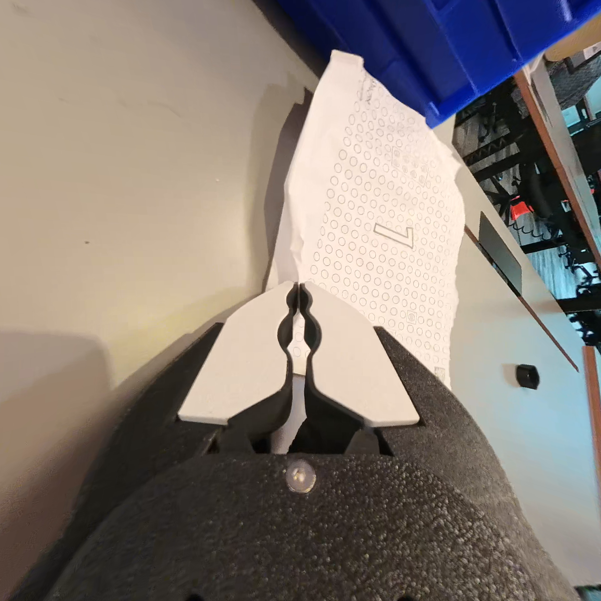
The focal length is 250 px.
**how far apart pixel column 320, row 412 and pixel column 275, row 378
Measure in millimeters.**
16mm.

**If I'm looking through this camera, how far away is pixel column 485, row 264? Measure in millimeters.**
550mm.

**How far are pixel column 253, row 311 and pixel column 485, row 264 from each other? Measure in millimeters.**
621mm.

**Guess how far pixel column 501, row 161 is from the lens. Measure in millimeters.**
1842mm.

